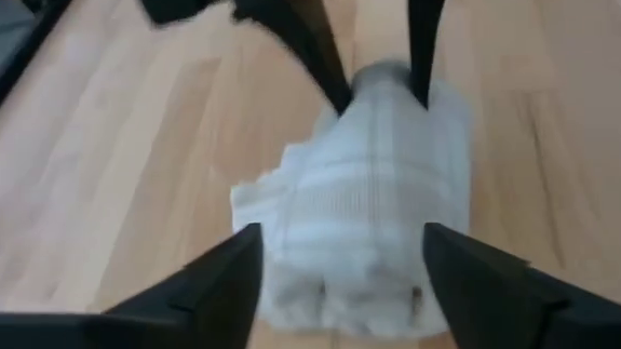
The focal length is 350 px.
Let me know the depth of the point at (13, 331). (Unit: cm) Answer: Close to 3.6 centimetres.
Please report the distance between the lens and the point at (526, 294). (Unit: cm) Answer: It's about 6.2 centimetres away.
Compare the depth of the point at (559, 179) and the point at (37, 161); which is closer to the camera? Answer: The point at (559, 179) is in front.
